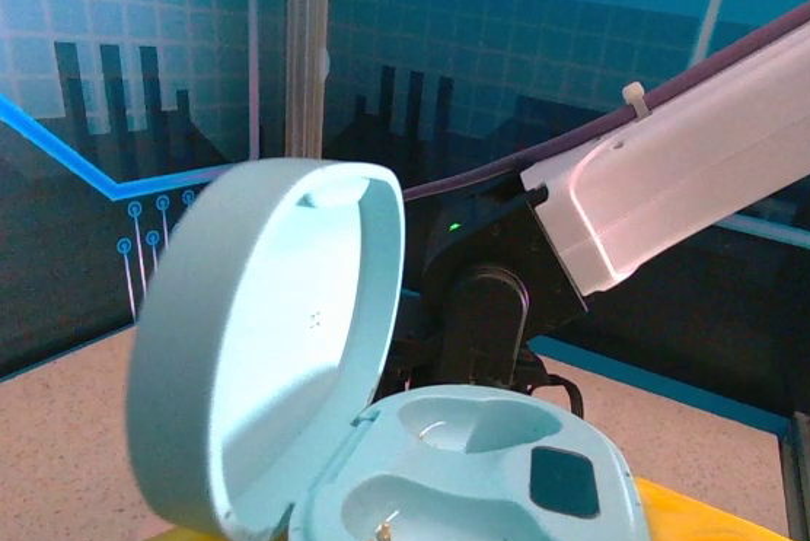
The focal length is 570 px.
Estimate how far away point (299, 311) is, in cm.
7.8
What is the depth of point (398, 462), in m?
0.067
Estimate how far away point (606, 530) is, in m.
0.060
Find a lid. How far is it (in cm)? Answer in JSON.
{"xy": [267, 318], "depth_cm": 6.9}
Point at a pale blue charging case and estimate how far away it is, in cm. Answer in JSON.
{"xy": [458, 518], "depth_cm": 6.2}
